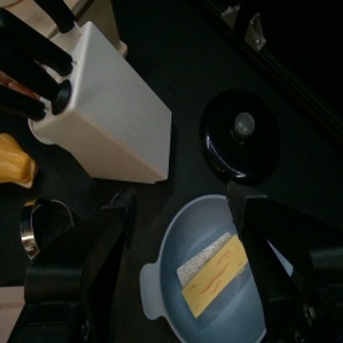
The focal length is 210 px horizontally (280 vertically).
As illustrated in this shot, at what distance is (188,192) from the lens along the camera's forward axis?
11.35 inches

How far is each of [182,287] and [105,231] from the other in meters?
0.161

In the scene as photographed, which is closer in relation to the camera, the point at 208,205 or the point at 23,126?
the point at 208,205

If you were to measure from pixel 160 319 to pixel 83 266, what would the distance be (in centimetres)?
20.7

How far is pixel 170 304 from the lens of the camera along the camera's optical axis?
0.219 meters

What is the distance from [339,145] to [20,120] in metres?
0.477

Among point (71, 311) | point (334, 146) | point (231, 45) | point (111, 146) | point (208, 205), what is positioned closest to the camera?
point (71, 311)

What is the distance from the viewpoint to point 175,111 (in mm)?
321

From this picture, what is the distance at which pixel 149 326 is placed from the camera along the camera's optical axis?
24.7 cm

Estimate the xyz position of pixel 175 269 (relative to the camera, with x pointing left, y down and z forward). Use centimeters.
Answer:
(-0.6, 8.8, 25.3)

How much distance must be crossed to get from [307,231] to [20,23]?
0.202 meters

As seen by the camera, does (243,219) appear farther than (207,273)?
No

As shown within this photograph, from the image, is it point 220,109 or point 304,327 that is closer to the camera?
point 304,327

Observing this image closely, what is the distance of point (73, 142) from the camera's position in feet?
0.693

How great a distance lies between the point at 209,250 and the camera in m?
0.241

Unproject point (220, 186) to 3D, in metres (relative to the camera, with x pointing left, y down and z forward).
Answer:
(-0.068, 0.015, 0.289)

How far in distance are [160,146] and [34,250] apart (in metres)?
0.158

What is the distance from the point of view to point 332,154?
11.64 inches

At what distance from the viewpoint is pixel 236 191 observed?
13.2 centimetres

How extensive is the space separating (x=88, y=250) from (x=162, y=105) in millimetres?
217

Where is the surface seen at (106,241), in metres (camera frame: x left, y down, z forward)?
(0.029, 0.023, 0.094)

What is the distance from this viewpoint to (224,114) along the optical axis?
0.305 metres

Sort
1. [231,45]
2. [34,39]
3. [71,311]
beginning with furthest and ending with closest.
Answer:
[231,45] → [34,39] → [71,311]
